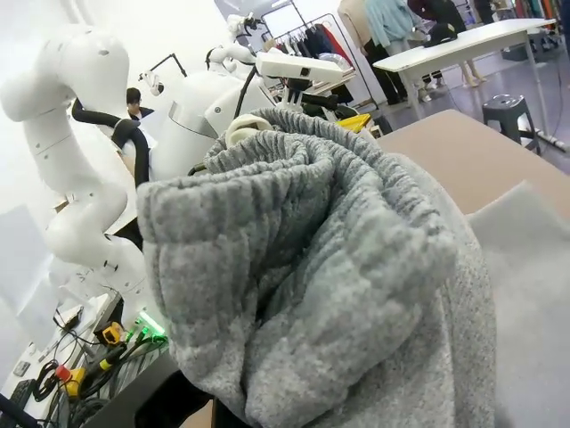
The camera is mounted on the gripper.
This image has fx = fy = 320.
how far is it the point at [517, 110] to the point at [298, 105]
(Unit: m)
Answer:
Straight line: 1.933 m.
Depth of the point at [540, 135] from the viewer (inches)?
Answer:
The point at [540, 135] sits about 67.6 in away.
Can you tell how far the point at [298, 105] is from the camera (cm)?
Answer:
Somewhere near 28.1 cm.
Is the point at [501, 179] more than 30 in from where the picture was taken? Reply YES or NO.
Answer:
NO.
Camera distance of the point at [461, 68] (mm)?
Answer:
It's roughly 3227 mm from the lens.
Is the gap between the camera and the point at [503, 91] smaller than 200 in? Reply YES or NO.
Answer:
YES.
